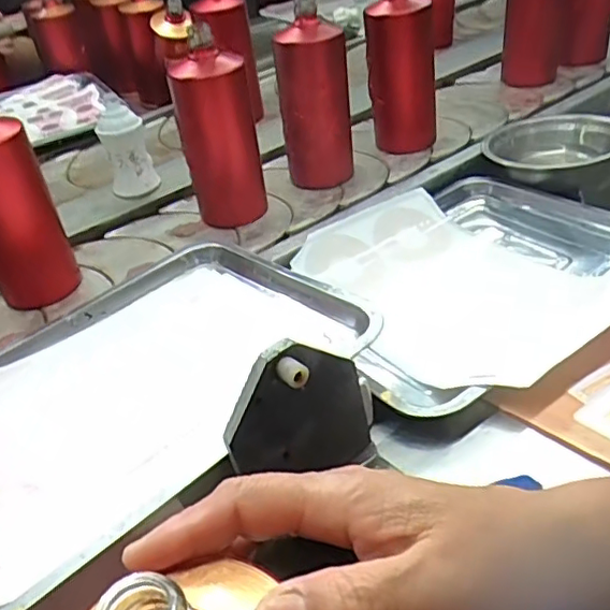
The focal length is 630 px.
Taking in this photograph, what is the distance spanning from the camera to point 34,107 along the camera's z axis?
114.8cm

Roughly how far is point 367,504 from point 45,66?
139.9 cm

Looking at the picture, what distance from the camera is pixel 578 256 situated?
0.63 meters

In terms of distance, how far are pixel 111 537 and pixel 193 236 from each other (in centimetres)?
44.9

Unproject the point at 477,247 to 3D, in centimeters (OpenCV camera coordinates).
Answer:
(18.3, -6.1, 67.2)

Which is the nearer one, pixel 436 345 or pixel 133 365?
pixel 133 365

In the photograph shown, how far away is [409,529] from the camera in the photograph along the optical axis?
0.20 metres

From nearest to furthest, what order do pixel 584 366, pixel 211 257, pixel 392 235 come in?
pixel 584 366 < pixel 211 257 < pixel 392 235

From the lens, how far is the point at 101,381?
511mm

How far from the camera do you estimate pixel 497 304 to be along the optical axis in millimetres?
659

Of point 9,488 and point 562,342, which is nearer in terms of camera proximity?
point 9,488

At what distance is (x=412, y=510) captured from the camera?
0.20 metres

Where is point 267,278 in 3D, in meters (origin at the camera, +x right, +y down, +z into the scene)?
(-0.034, -0.024, 0.575)

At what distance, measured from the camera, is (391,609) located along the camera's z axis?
18.0 centimetres

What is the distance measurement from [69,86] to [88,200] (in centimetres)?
43.7

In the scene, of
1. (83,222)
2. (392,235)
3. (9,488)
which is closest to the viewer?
(9,488)

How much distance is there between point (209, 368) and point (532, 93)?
746 millimetres

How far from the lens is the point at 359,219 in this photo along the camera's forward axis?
70.9 centimetres

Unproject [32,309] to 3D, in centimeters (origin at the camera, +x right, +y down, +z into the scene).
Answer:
(-28.8, 0.5, 66.8)

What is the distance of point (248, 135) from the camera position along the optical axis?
28.01 inches

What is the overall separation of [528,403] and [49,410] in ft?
1.20

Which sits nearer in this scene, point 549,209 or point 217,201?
point 549,209

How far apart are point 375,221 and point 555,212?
0.20m
